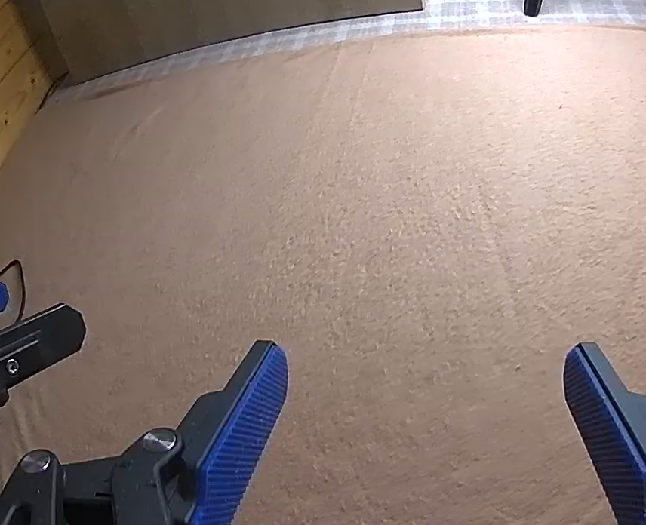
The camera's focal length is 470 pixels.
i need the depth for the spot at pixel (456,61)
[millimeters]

359 millimeters.

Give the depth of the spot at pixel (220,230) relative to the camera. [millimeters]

344 millimeters.

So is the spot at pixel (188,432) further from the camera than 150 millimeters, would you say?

No.

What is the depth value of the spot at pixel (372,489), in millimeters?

217 millimeters.

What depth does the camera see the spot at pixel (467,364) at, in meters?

0.232 meters.

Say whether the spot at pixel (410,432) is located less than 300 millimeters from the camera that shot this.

Yes.

